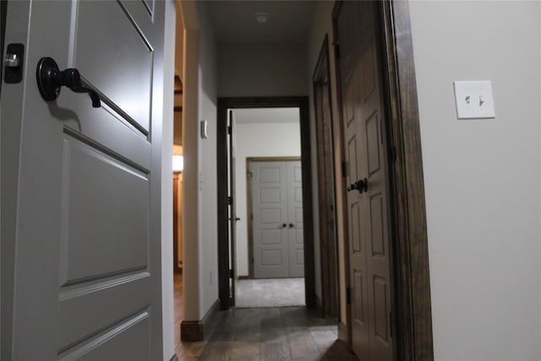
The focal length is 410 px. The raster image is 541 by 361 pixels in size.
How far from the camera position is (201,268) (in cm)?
305

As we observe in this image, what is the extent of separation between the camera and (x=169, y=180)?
2035 millimetres

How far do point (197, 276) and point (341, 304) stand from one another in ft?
3.37

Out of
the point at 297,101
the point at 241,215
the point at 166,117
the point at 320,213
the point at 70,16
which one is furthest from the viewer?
the point at 241,215

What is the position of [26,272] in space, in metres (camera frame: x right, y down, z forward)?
(-0.39, 0.15, 0.66)

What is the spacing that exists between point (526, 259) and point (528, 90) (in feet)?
1.89

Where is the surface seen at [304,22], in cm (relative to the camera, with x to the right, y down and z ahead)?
(33, -152, 397)

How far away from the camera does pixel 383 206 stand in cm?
169

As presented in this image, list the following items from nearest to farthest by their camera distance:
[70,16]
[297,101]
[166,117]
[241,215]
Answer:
[70,16] < [166,117] < [297,101] < [241,215]

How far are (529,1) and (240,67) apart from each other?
3.17 m

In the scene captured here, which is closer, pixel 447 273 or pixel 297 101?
pixel 447 273

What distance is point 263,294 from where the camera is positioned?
16.8ft

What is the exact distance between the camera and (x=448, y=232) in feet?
4.51

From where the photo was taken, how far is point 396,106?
1.41m

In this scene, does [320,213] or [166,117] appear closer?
[166,117]

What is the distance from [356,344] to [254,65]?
9.88ft

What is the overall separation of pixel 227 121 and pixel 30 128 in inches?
143

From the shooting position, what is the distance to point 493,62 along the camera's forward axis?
144 cm

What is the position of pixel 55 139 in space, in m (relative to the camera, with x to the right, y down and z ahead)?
(-0.39, -0.07, 0.75)

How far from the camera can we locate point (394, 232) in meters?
1.42

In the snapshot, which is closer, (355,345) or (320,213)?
(355,345)

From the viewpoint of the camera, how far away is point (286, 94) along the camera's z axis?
4309mm

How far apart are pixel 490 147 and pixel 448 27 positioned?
0.45 m
